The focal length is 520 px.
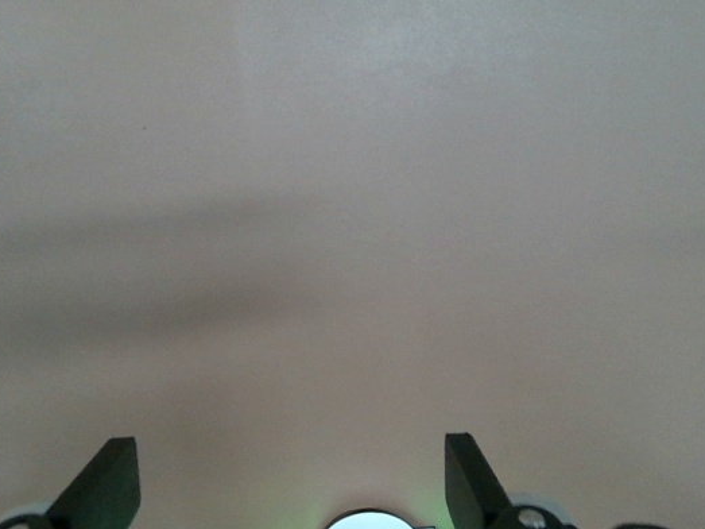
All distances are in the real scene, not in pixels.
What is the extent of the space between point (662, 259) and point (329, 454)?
0.47 m

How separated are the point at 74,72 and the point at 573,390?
2.267ft

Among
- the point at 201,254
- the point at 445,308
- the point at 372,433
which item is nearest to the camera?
the point at 201,254

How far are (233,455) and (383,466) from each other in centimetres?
19.4

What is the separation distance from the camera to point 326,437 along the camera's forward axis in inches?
26.31

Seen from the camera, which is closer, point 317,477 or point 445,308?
point 445,308

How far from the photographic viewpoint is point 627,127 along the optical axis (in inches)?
23.05

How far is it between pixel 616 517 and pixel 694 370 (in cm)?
23.2

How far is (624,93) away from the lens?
1.886 ft

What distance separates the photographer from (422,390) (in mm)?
660

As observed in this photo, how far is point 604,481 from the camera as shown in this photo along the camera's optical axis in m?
0.72

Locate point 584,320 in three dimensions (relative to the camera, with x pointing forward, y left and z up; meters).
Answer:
(0.649, -0.282, -0.068)

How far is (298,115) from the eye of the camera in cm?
55.3

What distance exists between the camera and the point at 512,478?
2.321 ft

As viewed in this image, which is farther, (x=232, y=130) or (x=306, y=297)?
(x=306, y=297)

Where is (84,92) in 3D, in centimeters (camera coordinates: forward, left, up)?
(52.9, 28.3, 18.1)

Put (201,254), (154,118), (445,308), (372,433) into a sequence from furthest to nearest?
(372,433), (445,308), (201,254), (154,118)

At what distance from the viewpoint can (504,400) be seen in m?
0.67

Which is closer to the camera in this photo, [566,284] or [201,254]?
[201,254]

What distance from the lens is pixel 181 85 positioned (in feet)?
1.76

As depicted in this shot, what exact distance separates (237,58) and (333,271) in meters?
0.25

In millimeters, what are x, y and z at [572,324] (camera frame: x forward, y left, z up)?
(650, -267, -73)

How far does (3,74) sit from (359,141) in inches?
14.92
